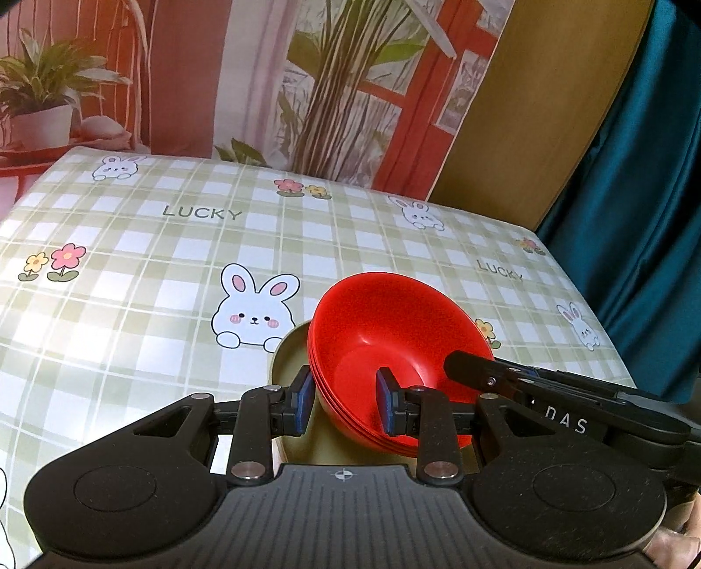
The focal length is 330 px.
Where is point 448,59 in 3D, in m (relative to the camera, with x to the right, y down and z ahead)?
(0.148, -0.347, 0.377)

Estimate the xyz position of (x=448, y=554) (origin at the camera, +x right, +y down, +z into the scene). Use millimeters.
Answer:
(16, 40, 38)

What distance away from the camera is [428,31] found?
13.53 inches

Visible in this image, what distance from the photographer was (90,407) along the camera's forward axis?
16.4 cm

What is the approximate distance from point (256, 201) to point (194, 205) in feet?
0.25

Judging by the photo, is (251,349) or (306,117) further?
(306,117)

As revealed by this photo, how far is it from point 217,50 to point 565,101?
0.57 metres

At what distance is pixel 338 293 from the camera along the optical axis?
0.20 meters

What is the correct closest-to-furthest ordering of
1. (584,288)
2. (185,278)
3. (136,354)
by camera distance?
(136,354) < (185,278) < (584,288)

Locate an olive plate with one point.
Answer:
[289, 355]

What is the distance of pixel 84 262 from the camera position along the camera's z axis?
0.781ft

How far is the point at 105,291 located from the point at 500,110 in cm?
58.6

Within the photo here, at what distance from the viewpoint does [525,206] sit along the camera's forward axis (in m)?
0.59

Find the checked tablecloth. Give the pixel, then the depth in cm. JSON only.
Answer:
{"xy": [154, 263], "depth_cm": 26.8}

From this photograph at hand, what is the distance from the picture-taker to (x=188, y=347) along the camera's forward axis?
0.23m

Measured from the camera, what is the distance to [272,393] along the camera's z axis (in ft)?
0.35

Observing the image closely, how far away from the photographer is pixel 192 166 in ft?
1.33

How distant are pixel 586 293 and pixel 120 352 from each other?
77.6cm

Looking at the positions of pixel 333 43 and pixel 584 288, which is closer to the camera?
pixel 333 43
